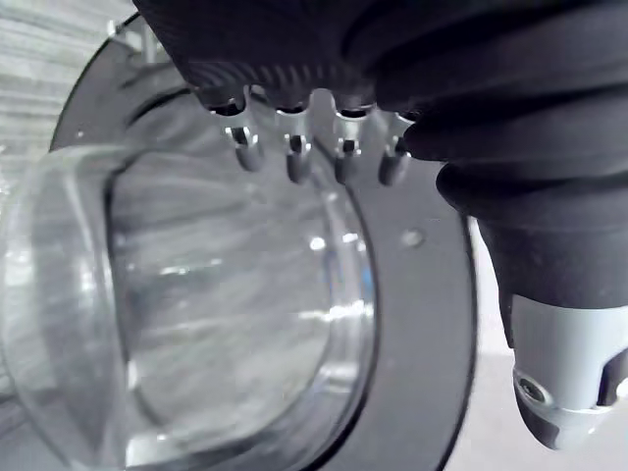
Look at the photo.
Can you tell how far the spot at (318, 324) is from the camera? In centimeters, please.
It's roughly 19.3 centimeters from the lens.
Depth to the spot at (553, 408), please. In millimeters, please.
I'd estimate 79 millimeters.
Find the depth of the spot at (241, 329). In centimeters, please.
19.9 centimeters.
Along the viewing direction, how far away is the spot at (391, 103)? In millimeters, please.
Its depth is about 65 millimeters.
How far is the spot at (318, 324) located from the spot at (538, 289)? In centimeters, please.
Around 14.3 centimeters, point to point.
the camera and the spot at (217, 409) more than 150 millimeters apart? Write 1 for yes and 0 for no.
1
